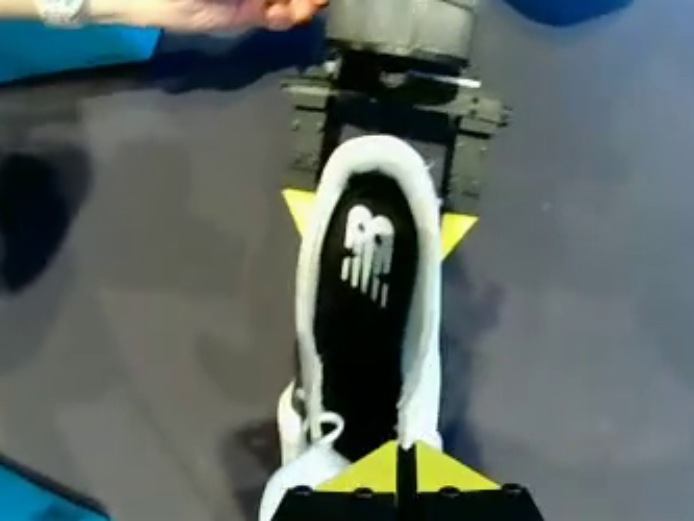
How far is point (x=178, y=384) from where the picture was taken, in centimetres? about 31.8cm
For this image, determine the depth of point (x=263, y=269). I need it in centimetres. about 31.7cm
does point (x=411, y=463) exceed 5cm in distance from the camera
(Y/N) Y
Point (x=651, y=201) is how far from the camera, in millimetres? about 292mm
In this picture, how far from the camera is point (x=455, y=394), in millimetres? about 299mm
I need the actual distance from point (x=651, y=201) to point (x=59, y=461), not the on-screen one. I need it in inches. about 22.8in
